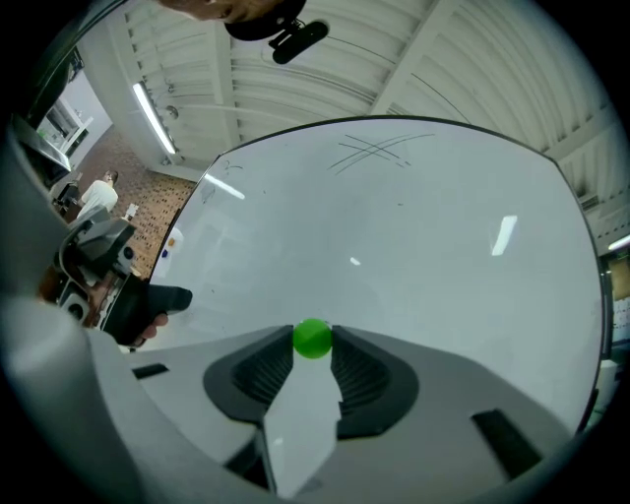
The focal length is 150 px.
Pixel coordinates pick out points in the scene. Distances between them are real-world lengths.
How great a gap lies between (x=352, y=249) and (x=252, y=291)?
0.150 meters

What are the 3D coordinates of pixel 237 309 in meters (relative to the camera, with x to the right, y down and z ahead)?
(-0.115, 0.087, 0.197)

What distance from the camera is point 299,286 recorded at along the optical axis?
18.1 cm

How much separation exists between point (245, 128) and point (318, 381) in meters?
2.510

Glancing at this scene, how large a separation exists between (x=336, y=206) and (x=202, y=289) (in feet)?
0.929

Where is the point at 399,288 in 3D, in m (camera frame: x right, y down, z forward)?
(0.089, 0.041, 0.144)

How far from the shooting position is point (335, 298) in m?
0.162

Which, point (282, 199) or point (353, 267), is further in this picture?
point (282, 199)

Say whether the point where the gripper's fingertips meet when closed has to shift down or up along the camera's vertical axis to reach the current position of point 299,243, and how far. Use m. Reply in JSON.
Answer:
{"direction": "up", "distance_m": 0.063}

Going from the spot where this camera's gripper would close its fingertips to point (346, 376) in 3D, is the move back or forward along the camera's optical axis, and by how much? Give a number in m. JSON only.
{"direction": "back", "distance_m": 0.028}

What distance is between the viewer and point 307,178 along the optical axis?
0.846 ft

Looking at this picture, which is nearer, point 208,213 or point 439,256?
point 439,256

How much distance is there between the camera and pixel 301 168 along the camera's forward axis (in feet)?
0.906

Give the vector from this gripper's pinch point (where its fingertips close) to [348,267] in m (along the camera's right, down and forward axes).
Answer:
(0.046, -0.034, 0.065)

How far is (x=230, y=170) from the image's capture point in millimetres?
401

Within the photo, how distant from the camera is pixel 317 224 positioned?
21.0cm

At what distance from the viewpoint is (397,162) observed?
21.1 centimetres

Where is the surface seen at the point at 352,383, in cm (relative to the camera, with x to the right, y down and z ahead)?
(2.3, 8.0, 7.1)

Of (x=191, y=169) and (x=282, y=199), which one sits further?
(x=191, y=169)

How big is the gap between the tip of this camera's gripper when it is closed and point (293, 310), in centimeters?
7.0

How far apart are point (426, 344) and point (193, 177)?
367.3 cm

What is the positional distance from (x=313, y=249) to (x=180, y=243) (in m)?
0.414

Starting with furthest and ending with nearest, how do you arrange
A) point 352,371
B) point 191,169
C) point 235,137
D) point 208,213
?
1. point 191,169
2. point 235,137
3. point 208,213
4. point 352,371

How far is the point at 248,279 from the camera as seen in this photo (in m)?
0.211

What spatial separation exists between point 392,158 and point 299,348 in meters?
0.298

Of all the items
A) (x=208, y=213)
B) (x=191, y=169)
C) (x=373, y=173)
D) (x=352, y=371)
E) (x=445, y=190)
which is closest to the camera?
(x=352, y=371)

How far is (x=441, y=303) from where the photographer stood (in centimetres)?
12.3
